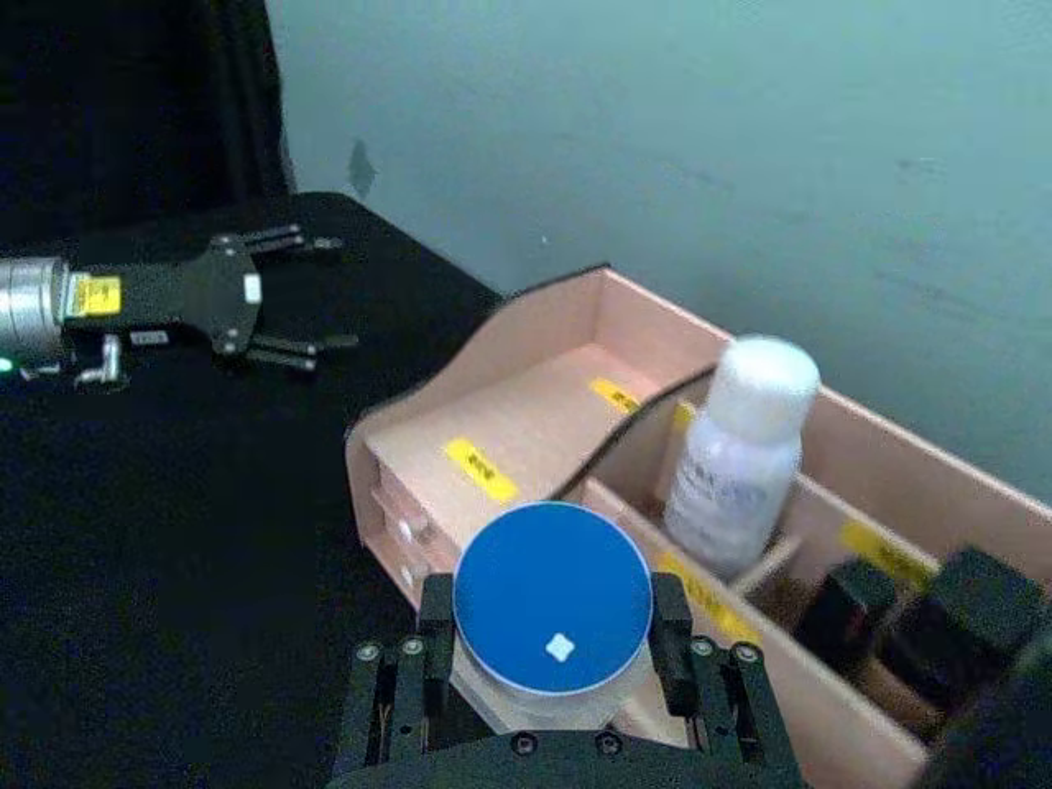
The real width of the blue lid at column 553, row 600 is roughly 46 millimetres.
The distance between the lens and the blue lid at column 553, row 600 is 151 millimetres.
